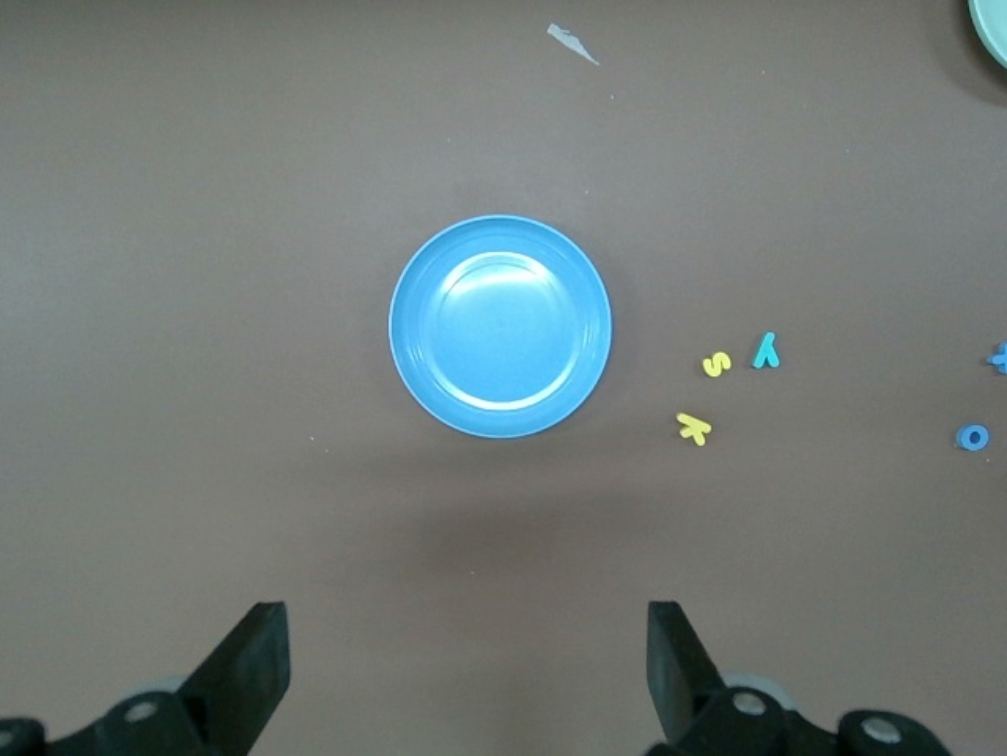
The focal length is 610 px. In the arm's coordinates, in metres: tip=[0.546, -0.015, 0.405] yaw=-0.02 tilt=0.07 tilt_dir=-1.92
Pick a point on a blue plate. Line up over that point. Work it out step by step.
Blue plate: pixel (501, 315)
Where the gripper would land: (508, 383)
Gap right in the picture: about -0.005 m
Gap up in the picture: about 0.062 m
Picture right, in the arm's axes = (cos(yaw), sin(yaw)) = (cos(-0.02), sin(-0.02)) = (1.000, -0.020)
Picture up, in the arm's axes = (-sin(yaw), cos(yaw)) = (0.020, 1.000)
Move = gap right * picture right + gap up * picture up = -0.005 * (1.000, -0.020) + 0.062 * (0.020, 1.000) = (-0.004, 0.062) m
New position = tip + move = (0.546, -0.015) + (-0.004, 0.062) = (0.542, 0.047) m
Length of the move = sqrt((-0.004)^2 + 0.062^2) = 0.062 m
Lined up already (within 0.02 m)? 0.062 >= 0.02, so no
